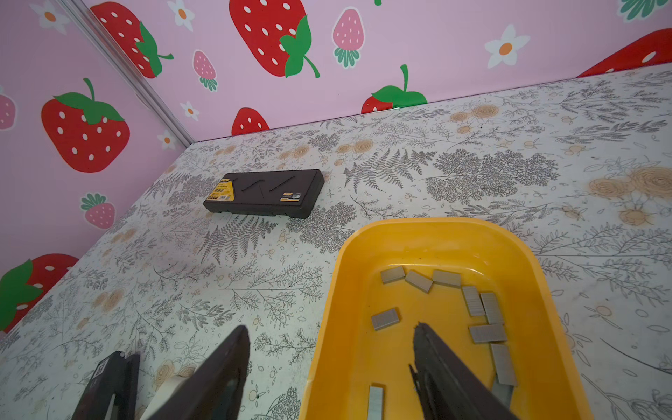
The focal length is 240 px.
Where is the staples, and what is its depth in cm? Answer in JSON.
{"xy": [487, 333], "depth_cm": 20.6}
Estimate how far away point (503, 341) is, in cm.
20.2
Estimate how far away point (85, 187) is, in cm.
61.5
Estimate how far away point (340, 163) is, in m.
0.45
